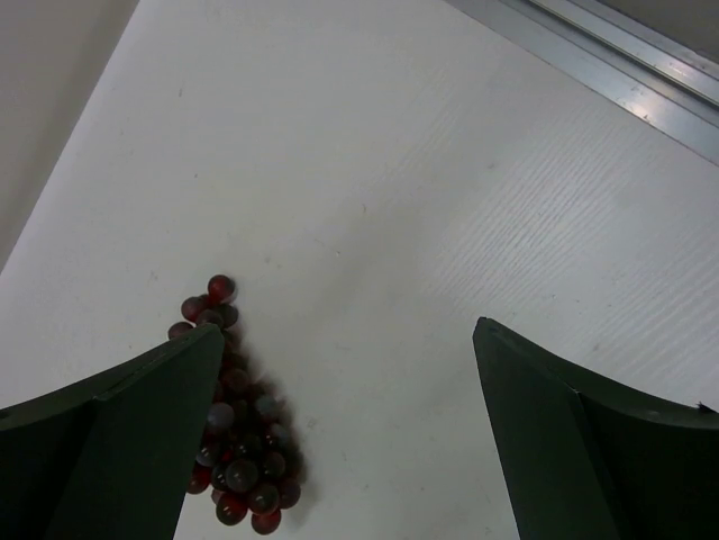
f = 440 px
Query: Find the distance between the grapes and the camera. Tell me briefly.
Result: About 11.7 inches.
Query: Estimate the true distance between pixel (157, 105) and pixel (112, 236). Tell me briefly.
Result: That's roughly 5.7 inches.
Query: farther from camera: pixel (488, 356) or pixel (138, 189)? Tell me briefly.
Result: Pixel (138, 189) lies farther out.
